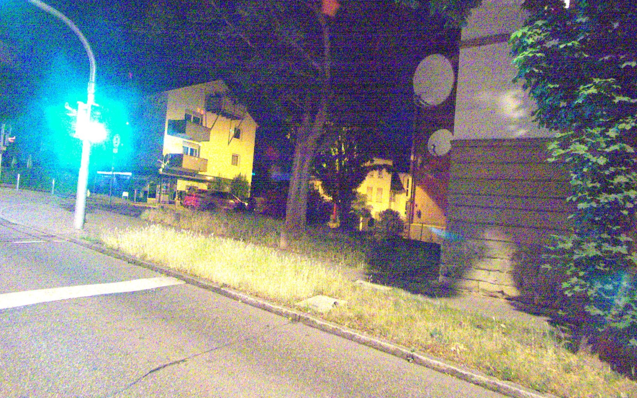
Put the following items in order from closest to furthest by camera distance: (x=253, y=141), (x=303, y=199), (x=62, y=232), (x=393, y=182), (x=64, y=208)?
1. (x=62, y=232)
2. (x=303, y=199)
3. (x=64, y=208)
4. (x=253, y=141)
5. (x=393, y=182)

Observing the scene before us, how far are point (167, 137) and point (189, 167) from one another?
9.70 ft

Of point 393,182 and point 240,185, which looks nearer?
point 240,185

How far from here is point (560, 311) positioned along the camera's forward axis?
6.18 metres

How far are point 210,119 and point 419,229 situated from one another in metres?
21.9

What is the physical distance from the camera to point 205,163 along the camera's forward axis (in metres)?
31.6

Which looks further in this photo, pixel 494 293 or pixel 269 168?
pixel 269 168

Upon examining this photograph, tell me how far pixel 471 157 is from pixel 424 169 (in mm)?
15007

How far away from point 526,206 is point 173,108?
2929cm

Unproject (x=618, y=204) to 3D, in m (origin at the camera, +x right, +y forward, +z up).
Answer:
(3.10, 3.64, -0.06)

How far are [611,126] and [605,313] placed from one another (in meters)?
1.97

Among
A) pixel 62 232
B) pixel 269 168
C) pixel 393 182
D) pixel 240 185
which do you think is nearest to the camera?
pixel 62 232

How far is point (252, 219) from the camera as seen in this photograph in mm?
15200

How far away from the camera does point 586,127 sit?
4.09 m

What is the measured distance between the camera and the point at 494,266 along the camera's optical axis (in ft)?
22.0

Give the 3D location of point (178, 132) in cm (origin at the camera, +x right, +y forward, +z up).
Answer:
(-1165, 2971, 530)

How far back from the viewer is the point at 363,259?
9.36 meters

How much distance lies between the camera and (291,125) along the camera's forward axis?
2349 cm

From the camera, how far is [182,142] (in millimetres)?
30936

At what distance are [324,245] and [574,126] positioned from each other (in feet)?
24.6

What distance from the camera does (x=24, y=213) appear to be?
1140 cm

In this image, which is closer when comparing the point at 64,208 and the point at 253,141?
the point at 64,208

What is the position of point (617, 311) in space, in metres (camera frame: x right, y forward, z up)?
(3.05, 3.58, -1.11)
